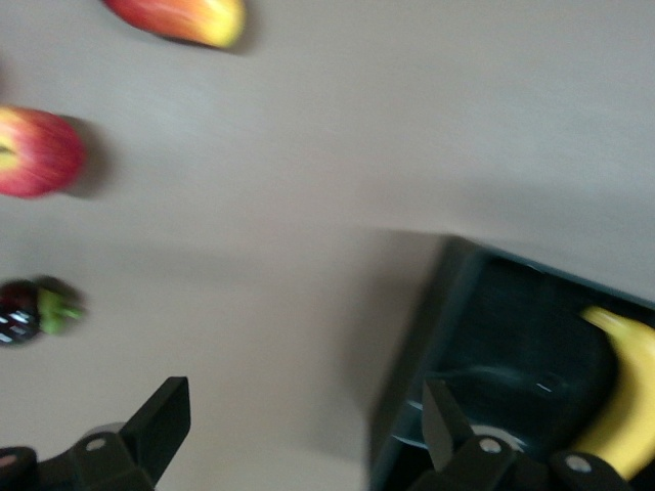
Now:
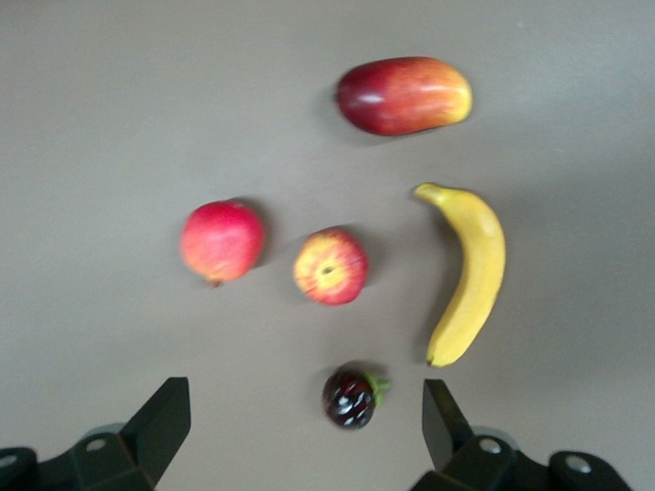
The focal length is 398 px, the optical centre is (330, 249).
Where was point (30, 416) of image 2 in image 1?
out of view
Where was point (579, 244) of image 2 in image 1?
[321, 241]
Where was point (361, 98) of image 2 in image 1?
out of view
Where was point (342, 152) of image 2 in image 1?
[98, 32]
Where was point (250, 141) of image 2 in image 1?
out of view
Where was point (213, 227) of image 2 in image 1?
out of view
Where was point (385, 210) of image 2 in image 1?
[129, 120]
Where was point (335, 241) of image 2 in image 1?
[19, 119]
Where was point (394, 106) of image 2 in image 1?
out of view
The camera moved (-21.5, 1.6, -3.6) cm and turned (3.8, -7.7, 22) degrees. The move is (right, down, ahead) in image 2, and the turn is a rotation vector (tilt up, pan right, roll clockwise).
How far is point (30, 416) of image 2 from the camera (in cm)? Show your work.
In image 1: out of view, so can't triangulate
Estimated depth: about 50.1 cm
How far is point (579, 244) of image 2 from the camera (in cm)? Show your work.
In image 1: (321, 241)
Lens distortion: small
With the camera's turn undone = (321, 241) rotated by (-3.8, 7.7, -22) degrees = (376, 261)
Shift in x = 376 - 579 = -203 px
Pixels from centre = 376 - 330 = 46 px
Depth = (focal length * move right - pixels from centre * move ahead) / shift = (398 * (-21.5) - 46 * (-3.6)) / (-203) = (-8557 - (-165.6)) / (-203) = -8391.4 / (-203) = 41.3 cm
